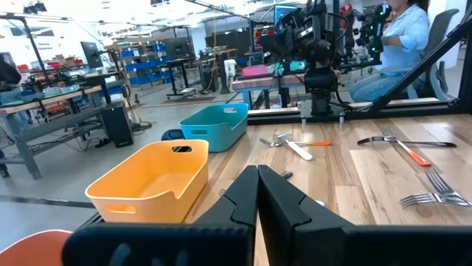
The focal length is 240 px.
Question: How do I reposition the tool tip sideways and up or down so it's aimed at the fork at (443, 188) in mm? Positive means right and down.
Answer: [+303, +144]

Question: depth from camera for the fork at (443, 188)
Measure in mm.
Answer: 360

